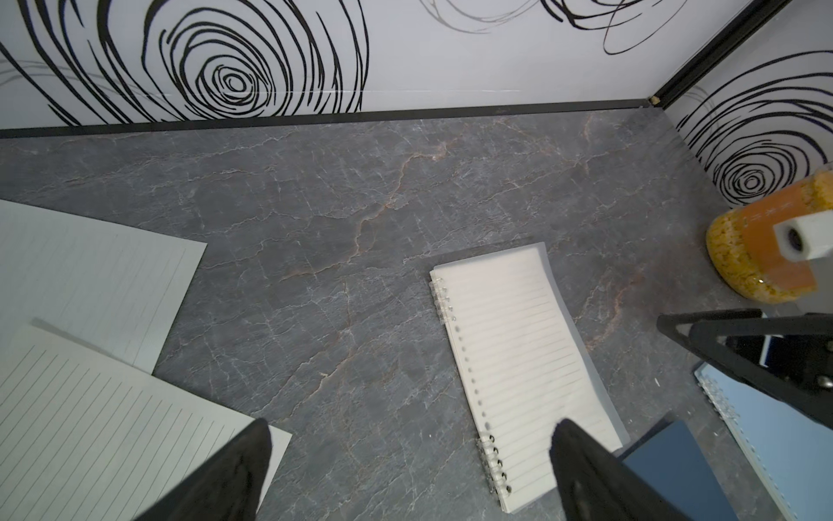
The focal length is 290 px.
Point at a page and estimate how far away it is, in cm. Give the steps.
Position in the image: (100, 277)
Opposite edges: (78, 339), (103, 221)
Span in the image = sqrt((103 - 78)**2 + (339 - 221)**2) = 121 px
True span ~ 9.3 cm
Depth = focal length * true span / span in the image = 290 * 9.3 / 121 = 22.3 cm
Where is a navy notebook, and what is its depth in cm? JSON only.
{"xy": [669, 462], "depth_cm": 30.0}
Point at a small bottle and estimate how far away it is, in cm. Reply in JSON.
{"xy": [756, 252], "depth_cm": 38.7}
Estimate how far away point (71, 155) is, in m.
0.269
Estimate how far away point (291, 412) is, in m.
0.239
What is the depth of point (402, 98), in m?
0.408
